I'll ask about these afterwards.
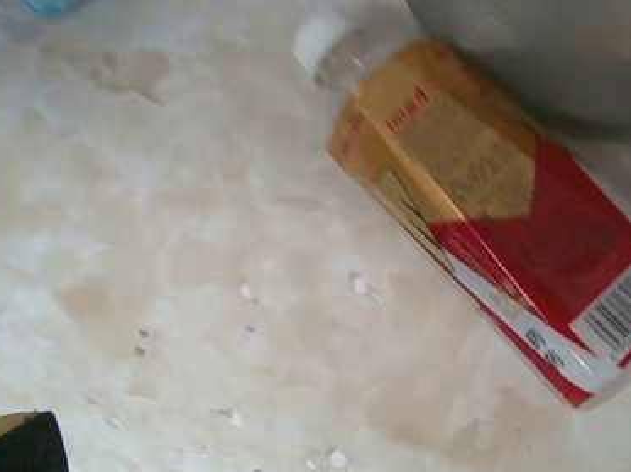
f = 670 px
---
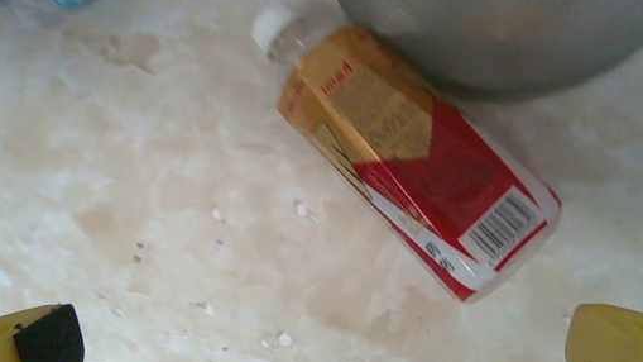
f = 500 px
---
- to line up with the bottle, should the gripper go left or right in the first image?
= right
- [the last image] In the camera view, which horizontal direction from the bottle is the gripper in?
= left
